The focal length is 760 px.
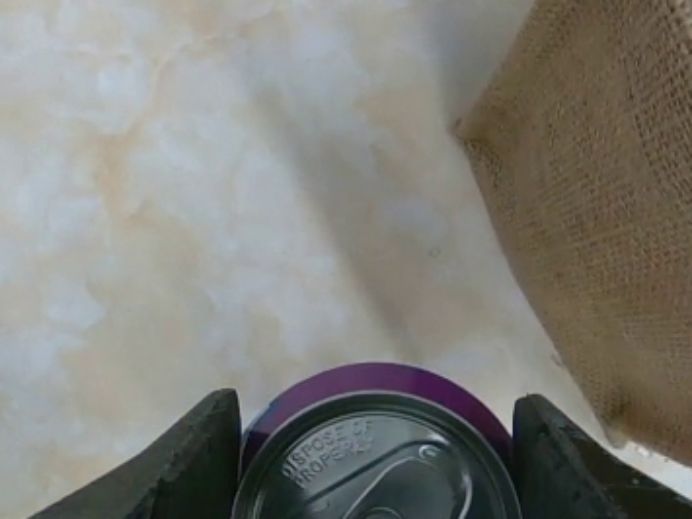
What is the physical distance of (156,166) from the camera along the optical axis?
290mm

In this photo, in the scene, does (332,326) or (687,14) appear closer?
(687,14)

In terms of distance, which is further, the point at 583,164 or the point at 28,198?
the point at 28,198

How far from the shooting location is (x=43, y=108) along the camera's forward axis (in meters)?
0.29

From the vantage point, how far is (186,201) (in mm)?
289

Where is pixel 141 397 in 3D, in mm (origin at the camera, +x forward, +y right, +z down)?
(284, -76, 51)

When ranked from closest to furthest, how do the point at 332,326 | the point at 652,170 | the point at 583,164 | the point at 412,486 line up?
the point at 412,486, the point at 652,170, the point at 583,164, the point at 332,326

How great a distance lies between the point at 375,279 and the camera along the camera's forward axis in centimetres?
28.5

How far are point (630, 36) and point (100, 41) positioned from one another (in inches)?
8.22

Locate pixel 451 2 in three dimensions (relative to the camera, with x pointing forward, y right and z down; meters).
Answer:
(0.293, 0.040, -0.096)

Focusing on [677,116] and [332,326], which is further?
[332,326]

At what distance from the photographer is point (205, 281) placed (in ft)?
0.94

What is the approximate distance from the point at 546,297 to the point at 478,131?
0.207ft

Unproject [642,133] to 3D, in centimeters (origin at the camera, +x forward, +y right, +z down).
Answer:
(15.6, 6.1, -2.6)

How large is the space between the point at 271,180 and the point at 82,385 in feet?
0.34

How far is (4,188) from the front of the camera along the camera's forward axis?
29.1 centimetres

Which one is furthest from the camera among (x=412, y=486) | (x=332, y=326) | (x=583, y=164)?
(x=332, y=326)

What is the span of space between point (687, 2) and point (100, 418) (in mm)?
238

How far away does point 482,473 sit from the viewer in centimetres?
12.7

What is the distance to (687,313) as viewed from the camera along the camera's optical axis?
0.17 m

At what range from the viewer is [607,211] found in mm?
183

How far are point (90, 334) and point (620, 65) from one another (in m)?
0.21

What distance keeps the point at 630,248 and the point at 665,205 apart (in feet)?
0.09
